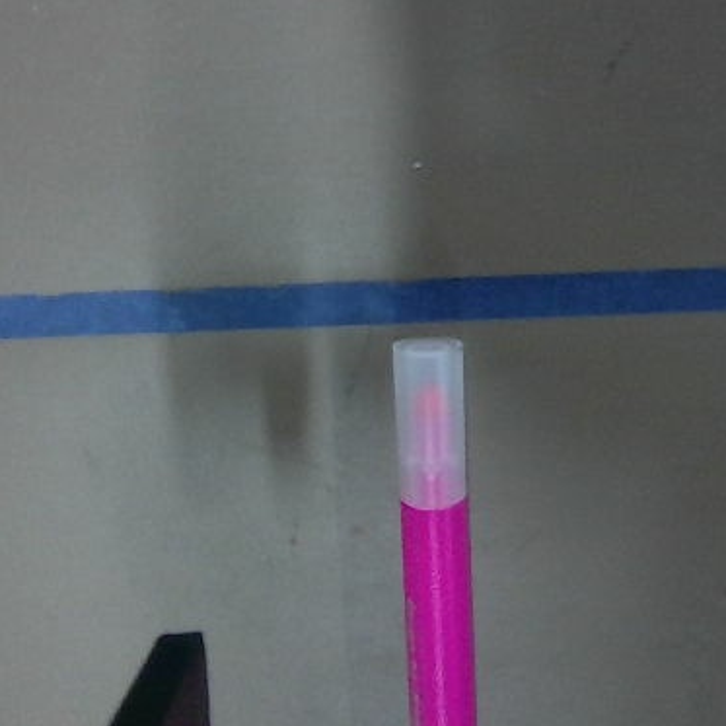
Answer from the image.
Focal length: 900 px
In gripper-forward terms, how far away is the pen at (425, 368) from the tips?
4.1 cm
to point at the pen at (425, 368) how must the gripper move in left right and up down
left by 0.9 cm and up by 4.4 cm
